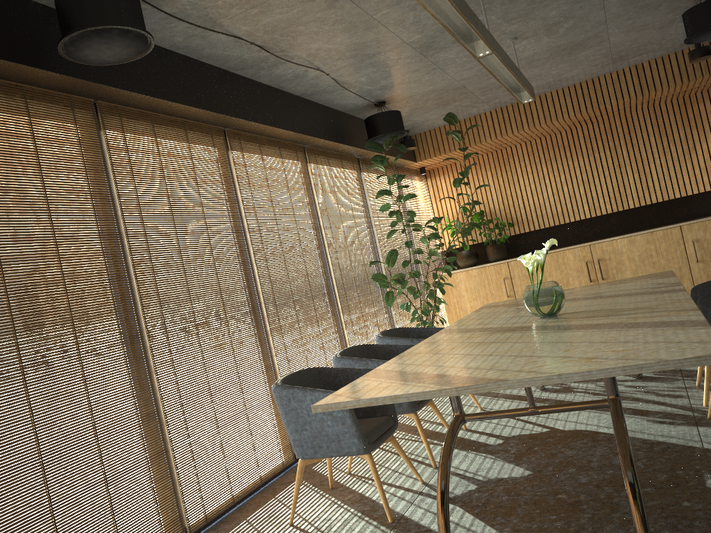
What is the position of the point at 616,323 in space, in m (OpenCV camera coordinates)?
(1.49, 0.32, 3.50)

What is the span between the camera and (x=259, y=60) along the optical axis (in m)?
5.27

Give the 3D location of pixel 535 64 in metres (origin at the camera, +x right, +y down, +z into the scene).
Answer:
(2.12, -2.37, 7.23)

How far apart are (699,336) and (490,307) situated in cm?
347

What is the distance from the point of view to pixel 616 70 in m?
8.36

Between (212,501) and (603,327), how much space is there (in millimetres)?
2943

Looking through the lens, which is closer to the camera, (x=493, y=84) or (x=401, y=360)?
(x=401, y=360)

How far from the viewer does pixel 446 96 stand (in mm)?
7745

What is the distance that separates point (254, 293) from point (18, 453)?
97.6 inches

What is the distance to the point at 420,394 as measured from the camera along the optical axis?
2.80 metres

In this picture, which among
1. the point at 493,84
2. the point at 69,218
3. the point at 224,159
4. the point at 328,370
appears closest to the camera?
the point at 69,218

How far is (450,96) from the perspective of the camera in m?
7.79

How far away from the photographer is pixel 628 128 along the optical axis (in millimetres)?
9568

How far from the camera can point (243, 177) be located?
5642 mm

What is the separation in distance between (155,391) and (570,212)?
760cm

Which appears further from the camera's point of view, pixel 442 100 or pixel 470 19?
pixel 442 100

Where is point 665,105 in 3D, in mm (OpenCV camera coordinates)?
(4609, -2389, 9153)

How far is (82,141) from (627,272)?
7637mm

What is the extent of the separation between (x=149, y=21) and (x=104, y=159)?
981 mm

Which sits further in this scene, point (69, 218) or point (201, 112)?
point (201, 112)

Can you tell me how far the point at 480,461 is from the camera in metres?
4.49

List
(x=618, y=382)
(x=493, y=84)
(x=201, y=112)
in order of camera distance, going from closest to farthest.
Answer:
(x=201, y=112)
(x=618, y=382)
(x=493, y=84)

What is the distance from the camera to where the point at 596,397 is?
18.0 ft
